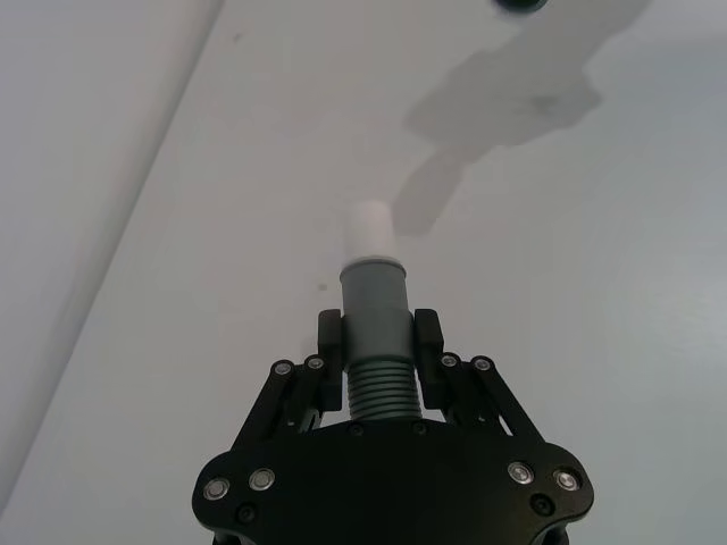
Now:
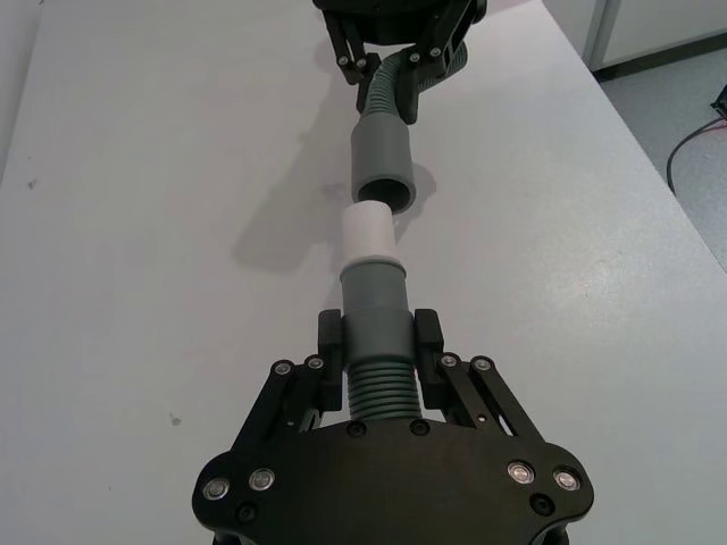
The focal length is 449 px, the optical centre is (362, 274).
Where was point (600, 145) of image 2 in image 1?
out of view
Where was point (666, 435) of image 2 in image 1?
out of view
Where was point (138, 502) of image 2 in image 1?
[283, 349]
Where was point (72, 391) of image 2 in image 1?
[243, 236]
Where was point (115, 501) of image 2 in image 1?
[264, 341]
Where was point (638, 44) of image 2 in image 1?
out of view
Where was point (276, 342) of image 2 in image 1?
[445, 245]
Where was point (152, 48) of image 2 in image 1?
out of view
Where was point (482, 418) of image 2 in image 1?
on the gripper
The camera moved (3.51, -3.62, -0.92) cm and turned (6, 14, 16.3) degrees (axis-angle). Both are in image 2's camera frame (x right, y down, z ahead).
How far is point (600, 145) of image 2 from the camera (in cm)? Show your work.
Same point in image 1: out of view, so can't triangulate
Estimated depth ~ 32.2 cm
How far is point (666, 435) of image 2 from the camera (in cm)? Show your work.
Same point in image 1: out of view, so can't triangulate
Estimated depth ~ 22.8 cm
